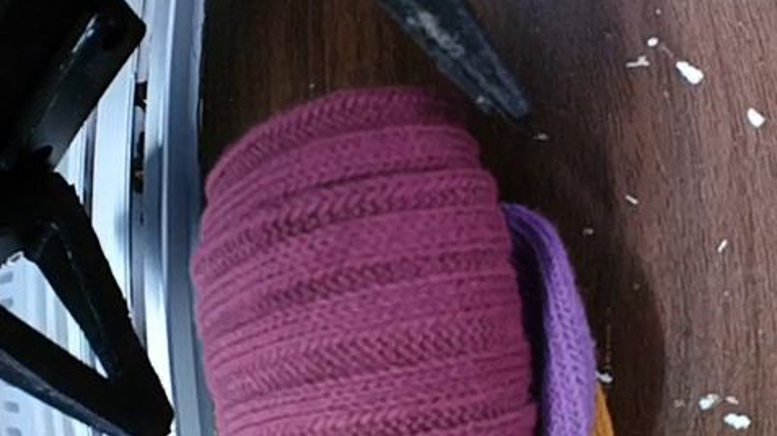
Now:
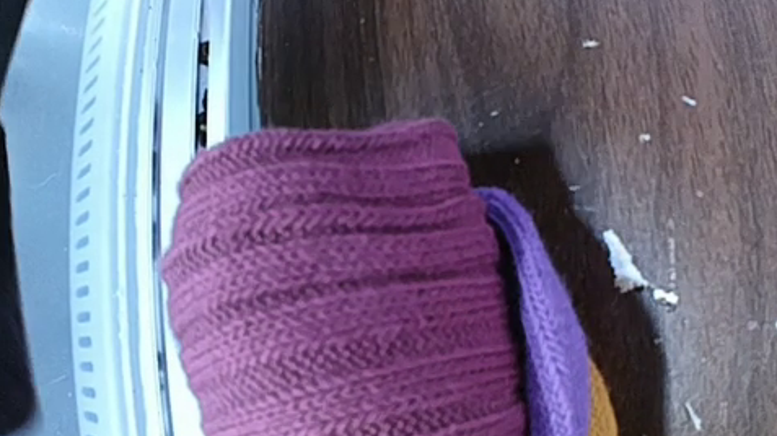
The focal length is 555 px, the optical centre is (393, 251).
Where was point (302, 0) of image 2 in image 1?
[248, 55]
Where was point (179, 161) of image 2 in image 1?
[113, 208]
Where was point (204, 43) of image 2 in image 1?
[141, 85]
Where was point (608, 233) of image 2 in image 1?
hidden
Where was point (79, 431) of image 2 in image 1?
out of view
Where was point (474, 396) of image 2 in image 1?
moved
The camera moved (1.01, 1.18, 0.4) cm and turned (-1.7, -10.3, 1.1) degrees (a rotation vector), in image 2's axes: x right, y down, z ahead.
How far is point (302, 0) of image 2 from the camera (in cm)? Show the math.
In image 1: (248, 55)
Lens distortion: too large to triangulate
Depth by eye ≈ 13.9 cm
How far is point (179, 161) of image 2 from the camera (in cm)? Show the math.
In image 1: (113, 208)
Lens distortion: too large to triangulate
Depth by eye ≈ 17.0 cm
